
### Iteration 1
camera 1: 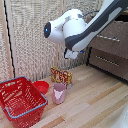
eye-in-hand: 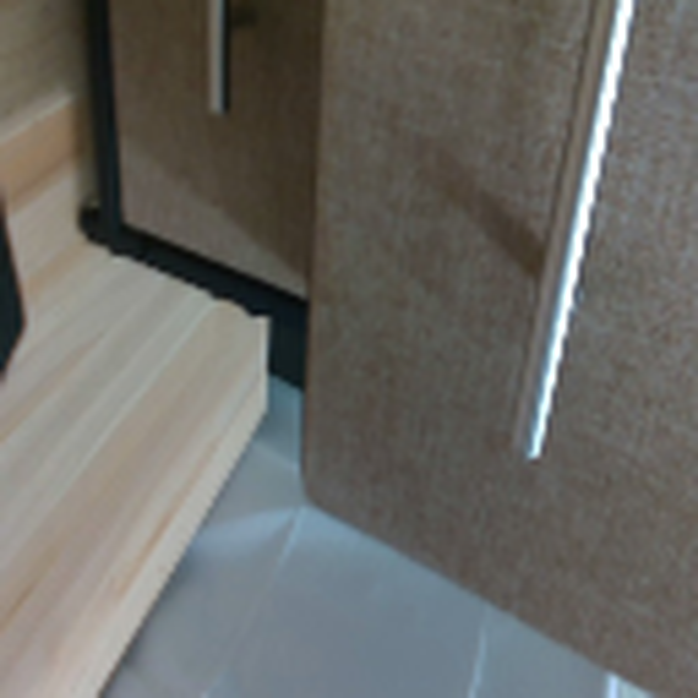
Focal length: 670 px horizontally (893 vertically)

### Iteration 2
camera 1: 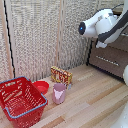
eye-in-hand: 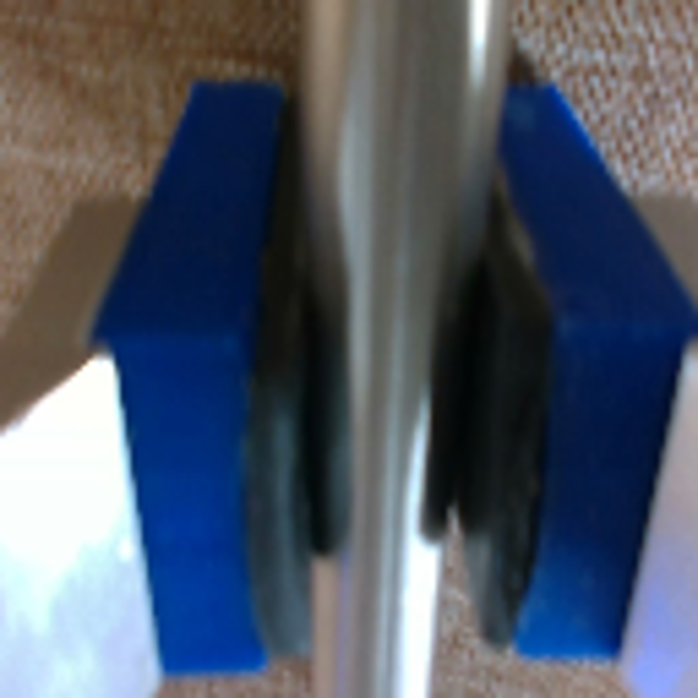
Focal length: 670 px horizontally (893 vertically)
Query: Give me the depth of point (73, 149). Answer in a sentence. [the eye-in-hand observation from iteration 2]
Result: Point (73, 149) lies at roughly 0.223 m from the camera.
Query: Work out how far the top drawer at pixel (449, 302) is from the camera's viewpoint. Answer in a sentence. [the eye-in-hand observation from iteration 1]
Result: Looking through the camera, the top drawer at pixel (449, 302) is about 0.256 m away.
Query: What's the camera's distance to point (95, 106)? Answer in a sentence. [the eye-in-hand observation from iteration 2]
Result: Point (95, 106) is at a depth of 0.219 m.
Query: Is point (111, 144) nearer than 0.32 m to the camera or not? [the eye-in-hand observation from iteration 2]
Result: yes
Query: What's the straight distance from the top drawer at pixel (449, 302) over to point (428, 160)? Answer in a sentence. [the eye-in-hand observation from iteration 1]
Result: The straight-line distance between the top drawer at pixel (449, 302) and point (428, 160) is 0.041 m.
